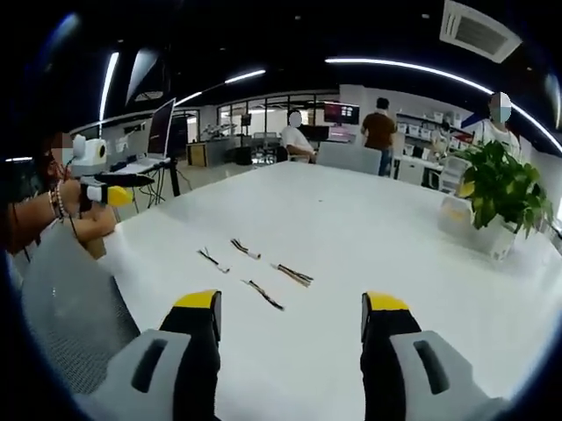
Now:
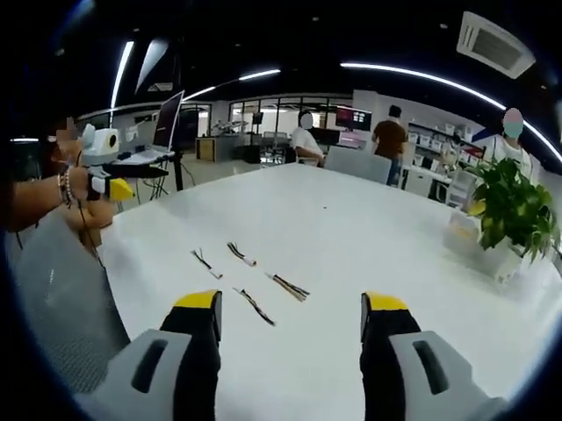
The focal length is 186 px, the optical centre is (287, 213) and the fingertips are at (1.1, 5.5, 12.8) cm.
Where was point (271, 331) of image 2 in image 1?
[278, 319]
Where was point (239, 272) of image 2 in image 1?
[245, 265]
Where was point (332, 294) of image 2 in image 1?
[334, 279]
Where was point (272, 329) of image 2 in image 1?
[280, 315]
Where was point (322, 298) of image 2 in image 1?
[325, 283]
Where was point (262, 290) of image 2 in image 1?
[268, 280]
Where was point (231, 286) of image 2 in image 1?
[238, 278]
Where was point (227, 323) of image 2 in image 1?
[228, 319]
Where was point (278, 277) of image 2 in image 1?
[283, 267]
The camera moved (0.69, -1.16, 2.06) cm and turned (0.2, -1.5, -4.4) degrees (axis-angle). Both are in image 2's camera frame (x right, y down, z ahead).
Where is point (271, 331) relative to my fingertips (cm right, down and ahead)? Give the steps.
Match in image 1: (278, 319)
Lens distortion: too large to triangulate
Depth ≈ 20.6 cm
Right of the camera ≈ -2.0 cm
Down from the camera ≈ 15.6 cm
Offset = (right, down, depth) - fingertips = (-2.0, 15.6, 20.6) - (1.1, 5.5, 12.8) = (-3.1, 10.1, 7.8) cm
Would closing now pinch that exact spot? no
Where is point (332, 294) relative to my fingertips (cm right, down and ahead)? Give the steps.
Match in image 1: (334, 279)
Lens distortion: too large to triangulate
Depth ≈ 27.4 cm
Right of the camera ≈ 7.3 cm
Down from the camera ≈ 13.2 cm
Offset = (right, down, depth) - fingertips = (7.3, 13.2, 27.4) - (1.1, 5.5, 12.8) = (6.2, 7.7, 14.6) cm
Would closing now pinch that exact spot? no
